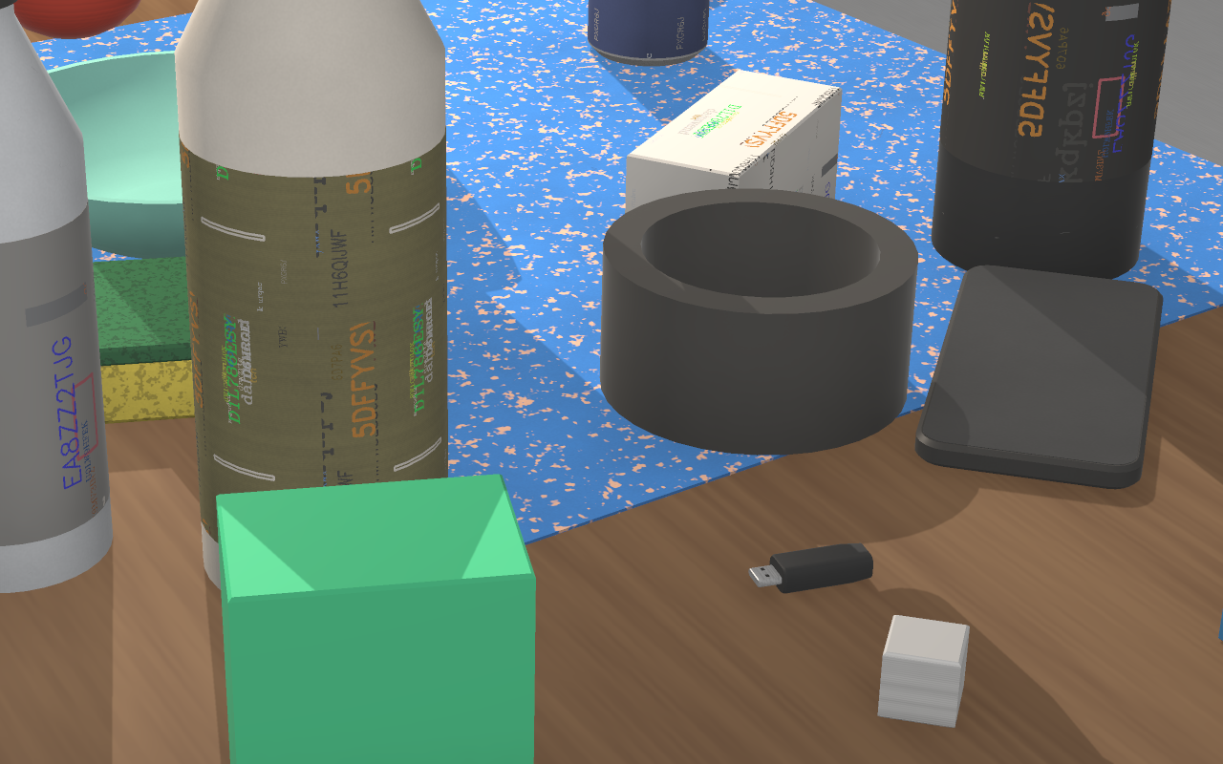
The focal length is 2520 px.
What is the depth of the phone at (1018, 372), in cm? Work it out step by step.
Actual size ~ 6.9 cm
Edges: (937, 362), (1151, 389)
Size in the image = sqrt((1151 - 937)**2 + (389 - 362)**2) = 216 px
Depth = focal length * actual size / size in the image = 2520 * 6.9 / 216 = 80.5 cm
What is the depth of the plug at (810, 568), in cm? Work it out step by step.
Actual size ~ 3.5 cm
Edges: (751, 578), (871, 559)
Size in the image = sqrt((871 - 751)**2 + (578 - 559)**2) = 121 px
Depth = focal length * actual size / size in the image = 2520 * 3.5 / 121 = 72.9 cm
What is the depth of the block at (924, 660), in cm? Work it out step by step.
Actual size ~ 2.6 cm
Edges: (915, 721), (930, 620)
Size in the image = sqrt((930 - 915)**2 + (721 - 620)**2) = 102 px
Depth = focal length * actual size / size in the image = 2520 * 2.6 / 102 = 64.2 cm
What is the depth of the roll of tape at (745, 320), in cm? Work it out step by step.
Actual size ~ 9.7 cm
Edges: (601, 312), (911, 331)
Size in the image = sqrt((911 - 601)**2 + (331 - 312)**2) = 311 px
Depth = focal length * actual size / size in the image = 2520 * 9.7 / 311 = 78.6 cm
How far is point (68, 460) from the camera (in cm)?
68.7
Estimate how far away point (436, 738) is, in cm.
57.4
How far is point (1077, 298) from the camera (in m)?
0.866
